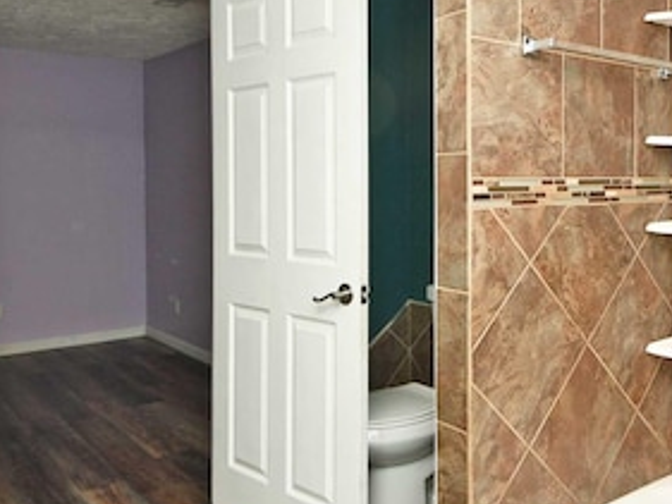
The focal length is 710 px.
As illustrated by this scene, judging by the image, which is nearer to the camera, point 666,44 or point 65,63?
point 666,44

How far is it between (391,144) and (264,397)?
1.42 meters

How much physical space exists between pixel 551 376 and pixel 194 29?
3.86m

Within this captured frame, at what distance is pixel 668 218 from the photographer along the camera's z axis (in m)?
2.09

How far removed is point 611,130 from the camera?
192 cm

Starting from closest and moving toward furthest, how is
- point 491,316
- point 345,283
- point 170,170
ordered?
point 491,316 → point 345,283 → point 170,170

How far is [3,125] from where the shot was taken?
5631 millimetres

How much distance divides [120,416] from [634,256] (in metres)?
3.08

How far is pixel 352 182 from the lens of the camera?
2179 mm

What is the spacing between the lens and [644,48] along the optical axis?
6.52 ft

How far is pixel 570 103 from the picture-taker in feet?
6.00

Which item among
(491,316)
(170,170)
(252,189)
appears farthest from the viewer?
(170,170)

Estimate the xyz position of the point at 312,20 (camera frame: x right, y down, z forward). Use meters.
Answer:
(-0.07, -0.75, 2.28)

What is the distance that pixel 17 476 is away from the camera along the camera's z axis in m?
3.38

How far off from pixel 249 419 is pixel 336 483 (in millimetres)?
505

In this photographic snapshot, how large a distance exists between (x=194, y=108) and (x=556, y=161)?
3977 millimetres

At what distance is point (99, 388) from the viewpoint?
4.77 metres

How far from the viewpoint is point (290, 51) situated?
2379 mm

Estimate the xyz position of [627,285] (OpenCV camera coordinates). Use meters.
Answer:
(0.86, 0.10, 1.98)

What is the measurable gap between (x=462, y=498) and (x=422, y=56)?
89.9 inches

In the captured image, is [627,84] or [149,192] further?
[149,192]

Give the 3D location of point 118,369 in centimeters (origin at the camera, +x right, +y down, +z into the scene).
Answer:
(-144, 78, 523)

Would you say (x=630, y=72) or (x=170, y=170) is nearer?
(x=630, y=72)
